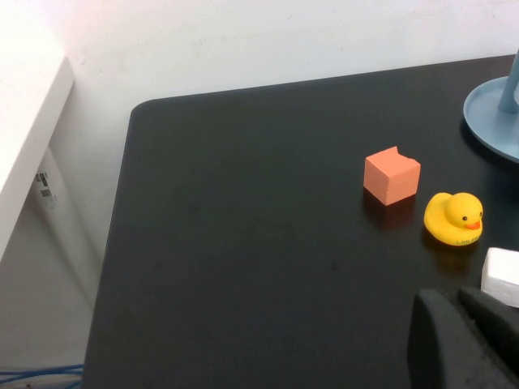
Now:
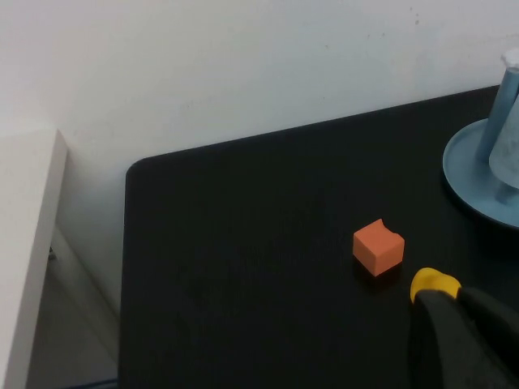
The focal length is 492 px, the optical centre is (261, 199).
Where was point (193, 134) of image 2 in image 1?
[204, 77]
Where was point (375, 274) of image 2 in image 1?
[387, 203]
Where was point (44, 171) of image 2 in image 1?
[46, 87]
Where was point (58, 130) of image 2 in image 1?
[66, 57]
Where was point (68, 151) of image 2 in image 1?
[74, 82]
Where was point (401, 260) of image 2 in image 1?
[415, 192]
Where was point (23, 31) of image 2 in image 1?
out of view
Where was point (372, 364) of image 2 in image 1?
[378, 281]
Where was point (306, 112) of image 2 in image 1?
[323, 62]
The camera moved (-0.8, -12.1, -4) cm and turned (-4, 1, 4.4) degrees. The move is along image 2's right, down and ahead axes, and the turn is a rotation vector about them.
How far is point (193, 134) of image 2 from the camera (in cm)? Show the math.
Match in image 1: (204, 77)
Lens distortion: small
Corrected for the turn = (204, 77) rotated by (4, -1, -4.4) degrees = (183, 45)
Disparity in y = 45 - 134 = -89 px
Pixels from centre = 45 - 199 = -154 px
Depth = (focal length * move down - pixels from centre * move ahead) / disparity = (492 * (-12.1) - (-154) * (-4)) / (-89) = (-5953.2 - 616) / (-89) = -6569.2 / (-89) = 73.8 cm
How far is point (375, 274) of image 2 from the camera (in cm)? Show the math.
Match in image 1: (387, 203)
Lens distortion: small
Corrected for the turn = (387, 203) rotated by (4, -1, -4.4) degrees = (377, 159)
Disparity in y = 159 - 274 = -115 px
Pixels from centre = 159 - 199 = -40 px
Depth = (focal length * move down - pixels from centre * move ahead) / disparity = (492 * (-12.1) - (-40) * (-4)) / (-115) = (-5953.2 - 160) / (-115) = -6113.2 / (-115) = 53.2 cm
